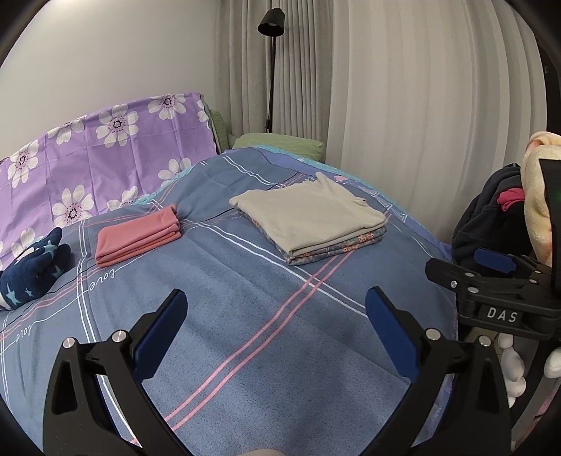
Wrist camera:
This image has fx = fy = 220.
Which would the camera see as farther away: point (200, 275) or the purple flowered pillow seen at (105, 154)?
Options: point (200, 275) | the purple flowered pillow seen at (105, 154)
the purple flowered pillow seen at (105, 154)
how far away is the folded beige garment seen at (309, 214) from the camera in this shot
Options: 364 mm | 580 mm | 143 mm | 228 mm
364 mm
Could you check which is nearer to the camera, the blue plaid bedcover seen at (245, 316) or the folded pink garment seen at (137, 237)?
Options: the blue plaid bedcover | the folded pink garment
the blue plaid bedcover
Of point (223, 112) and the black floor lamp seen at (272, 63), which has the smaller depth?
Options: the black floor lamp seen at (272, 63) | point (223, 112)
the black floor lamp seen at (272, 63)
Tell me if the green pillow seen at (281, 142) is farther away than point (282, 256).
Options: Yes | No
Yes
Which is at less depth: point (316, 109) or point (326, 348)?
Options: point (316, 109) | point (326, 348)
point (326, 348)
